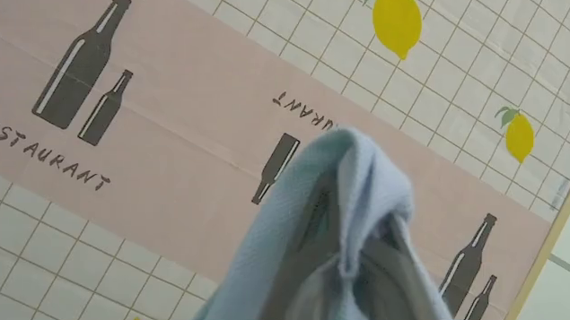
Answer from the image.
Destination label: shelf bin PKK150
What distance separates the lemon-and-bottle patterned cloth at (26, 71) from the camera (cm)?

58.8cm.

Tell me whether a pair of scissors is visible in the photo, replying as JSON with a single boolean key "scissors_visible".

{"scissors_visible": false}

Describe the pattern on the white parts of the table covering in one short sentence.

The white parts have a grid of thin brownish lines with yellow lemons printed on it.

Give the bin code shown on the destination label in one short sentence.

The bin code on the destination label is PKK150.

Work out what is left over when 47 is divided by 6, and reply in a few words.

A remainder of 5

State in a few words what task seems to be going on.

Picking up or moving a cloth

